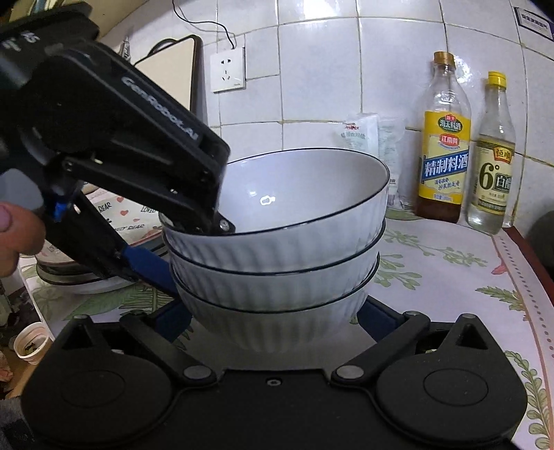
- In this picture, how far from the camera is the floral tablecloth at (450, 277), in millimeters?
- Roughly 204 millimeters.
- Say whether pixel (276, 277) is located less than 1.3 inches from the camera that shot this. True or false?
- False.
